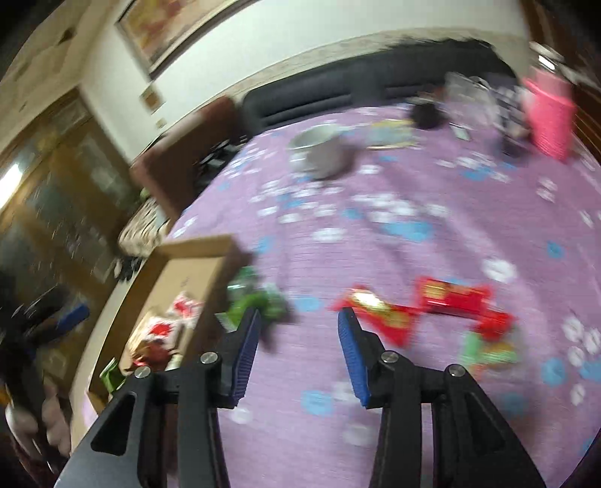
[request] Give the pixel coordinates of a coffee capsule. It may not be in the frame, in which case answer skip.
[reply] skip
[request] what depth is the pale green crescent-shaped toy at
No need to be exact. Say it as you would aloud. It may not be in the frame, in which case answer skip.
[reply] skip
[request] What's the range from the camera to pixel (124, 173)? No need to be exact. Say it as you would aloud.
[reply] Two hundred thirty-nine centimetres
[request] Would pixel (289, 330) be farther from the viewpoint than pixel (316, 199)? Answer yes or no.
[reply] No
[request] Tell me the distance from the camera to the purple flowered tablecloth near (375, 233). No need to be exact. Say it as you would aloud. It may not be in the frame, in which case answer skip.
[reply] Twenty-three centimetres
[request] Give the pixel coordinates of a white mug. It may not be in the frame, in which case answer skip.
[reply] (323, 154)
